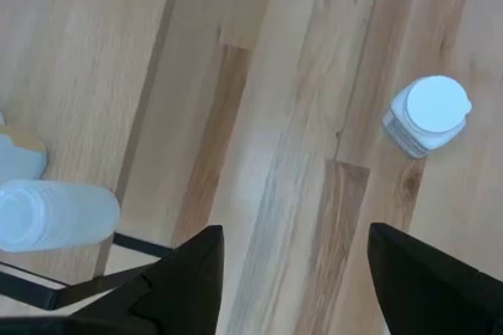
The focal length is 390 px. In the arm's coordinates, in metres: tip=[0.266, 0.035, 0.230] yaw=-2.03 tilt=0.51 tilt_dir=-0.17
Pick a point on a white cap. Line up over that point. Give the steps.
White cap: pixel (438, 105)
Where the gripper would land: (316, 232)
Error right in the picture ≈ 0.086 m
Error up in the picture ≈ 0.086 m
Picture right, in the arm's axes = (cos(yaw), sin(yaw)) = (cos(-2.03), sin(-2.03)) = (-0.443, -0.896)
Picture up, in the arm's axes = (-sin(yaw), cos(yaw)) = (0.896, -0.443)
Move = error right · picture right + error up · picture up = 0.086 · (-0.443, -0.896) + 0.086 · (0.896, -0.443) = (0.039, -0.115) m
Target = tip + move = (0.266, 0.035) + (0.039, -0.115) = (0.305, -0.080) m
Distance to move = √(0.039² + (-0.115)²) = 0.121 m
Lined up before moving (within 0.02 m)? 0.121 ≥ 0.02, so no
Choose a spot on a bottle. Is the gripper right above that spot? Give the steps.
Bottle: pixel (44, 214)
Where the gripper would land: (316, 232)
Error right in the picture ≈ -0.118 m
Error up in the picture ≈ 0.011 m
Picture right, in the arm's axes = (cos(yaw), sin(yaw)) = (cos(-2.03), sin(-2.03)) = (-0.443, -0.896)
Picture up, in the arm's axes = (-sin(yaw), cos(yaw)) = (0.896, -0.443)
Move = error right · picture right + error up · picture up = -0.118 · (-0.443, -0.896) + 0.011 · (0.896, -0.443) = (0.062, 0.101) m
Target = tip + move = (0.266, 0.035) + (0.062, 0.101) = (0.328, 0.136) m
Distance to move = √(0.062² + 0.101²) = 0.119 m
Lined up (within 0.02 m)? 0.119 ≥ 0.02, so no
